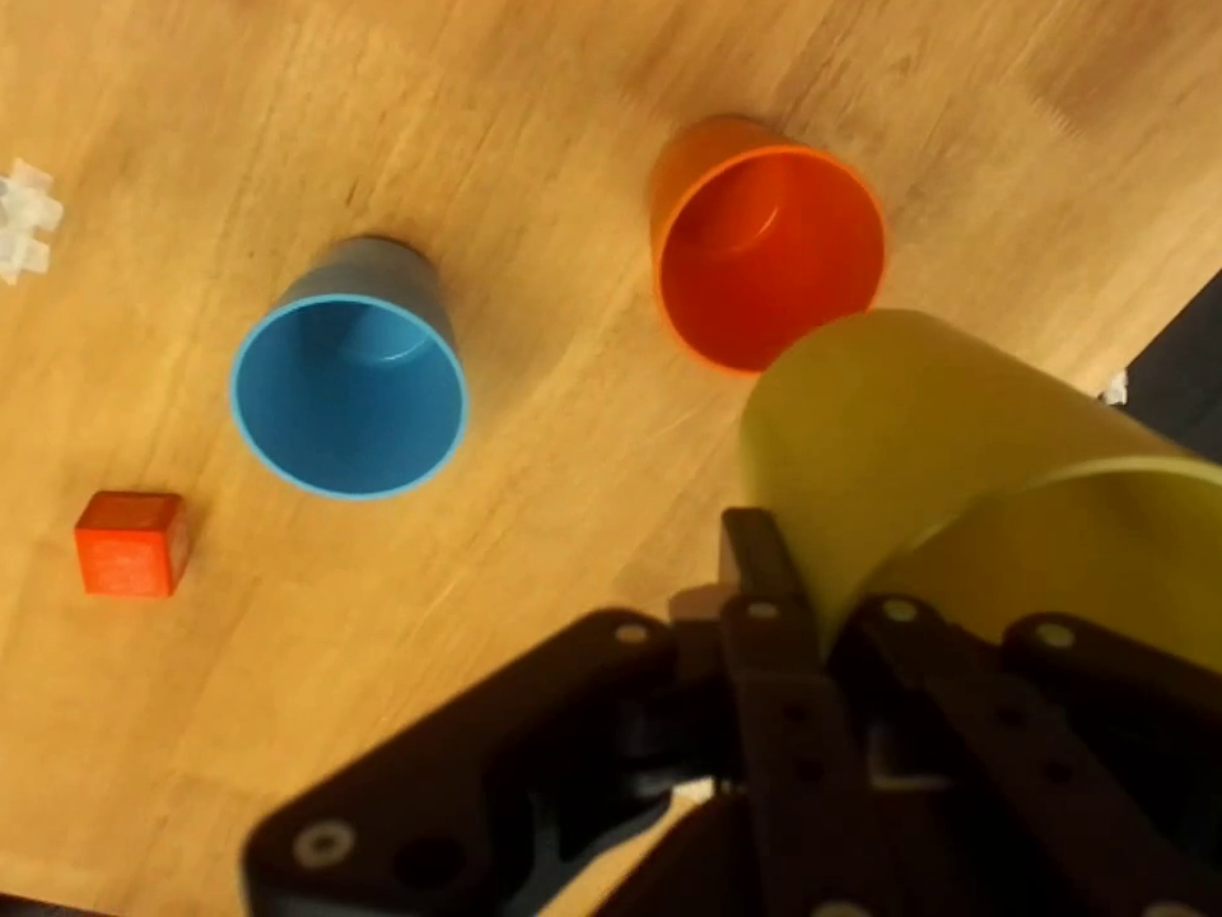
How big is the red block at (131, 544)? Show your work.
True span ≈ 4.7 cm
Edges: (131, 492), (131, 599)
Span in pixels = 599 − 492 = 107 px
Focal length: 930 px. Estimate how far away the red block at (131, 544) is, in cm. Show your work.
Distance = focal length × true span ÷ span in pixels = 930 × 4.7 ÷ 107 = 40.9 cm
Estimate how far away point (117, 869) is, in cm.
55.9
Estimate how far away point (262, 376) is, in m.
0.321
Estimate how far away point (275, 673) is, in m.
0.485
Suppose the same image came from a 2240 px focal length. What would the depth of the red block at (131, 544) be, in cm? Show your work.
Distance = focal length × true span ÷ span in pixels = 2240 × 4.7 ÷ 107 = 98.4 cm
